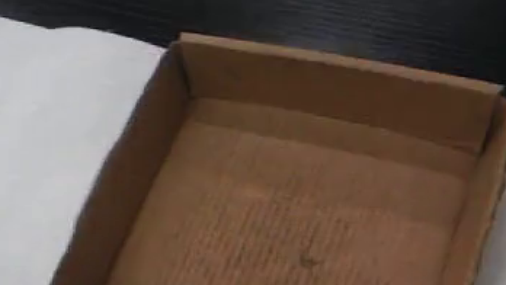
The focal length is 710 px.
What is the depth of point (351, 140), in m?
0.348
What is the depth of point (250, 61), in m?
0.342
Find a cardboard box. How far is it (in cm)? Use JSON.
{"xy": [308, 192], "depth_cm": 34.3}
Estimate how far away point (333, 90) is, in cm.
33.7
